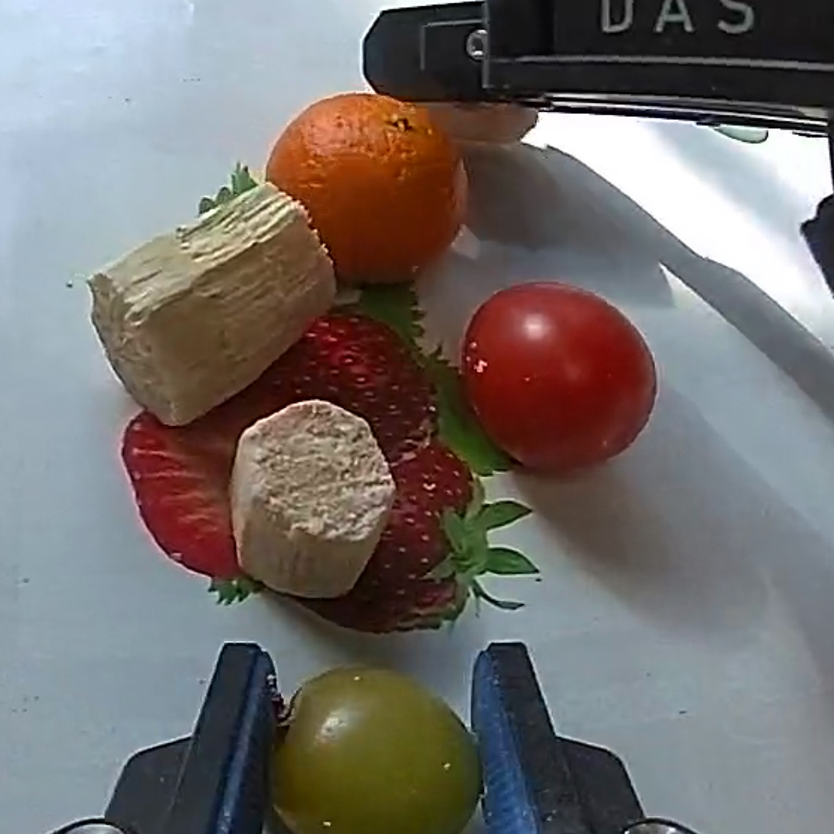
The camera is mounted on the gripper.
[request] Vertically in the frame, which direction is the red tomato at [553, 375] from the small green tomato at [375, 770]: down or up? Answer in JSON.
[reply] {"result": "up"}
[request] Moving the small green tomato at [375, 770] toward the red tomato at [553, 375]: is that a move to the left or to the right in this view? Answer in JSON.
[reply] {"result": "right"}
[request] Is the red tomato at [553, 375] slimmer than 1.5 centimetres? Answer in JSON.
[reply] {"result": false}
